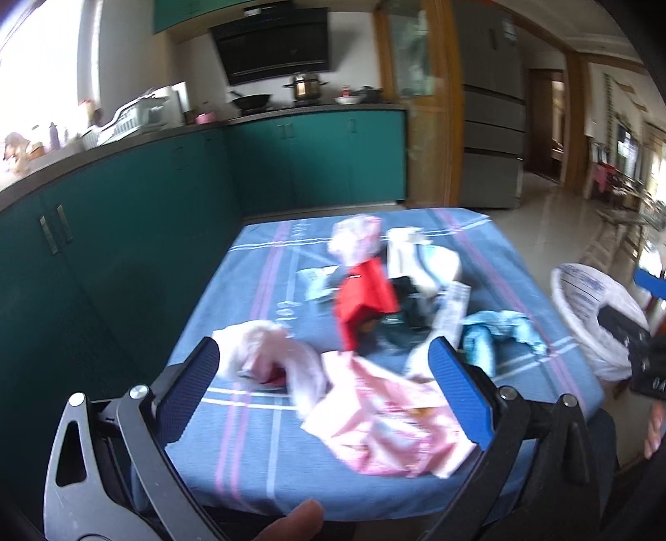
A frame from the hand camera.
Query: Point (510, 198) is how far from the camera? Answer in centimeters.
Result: 169.1 cm
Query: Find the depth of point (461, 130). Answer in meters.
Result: 1.082 m
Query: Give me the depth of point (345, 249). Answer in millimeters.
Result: 381 mm
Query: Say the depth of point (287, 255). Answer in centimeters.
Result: 43.2 cm
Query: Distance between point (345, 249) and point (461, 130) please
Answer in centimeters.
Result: 122.1 cm
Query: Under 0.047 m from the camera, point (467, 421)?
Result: nope
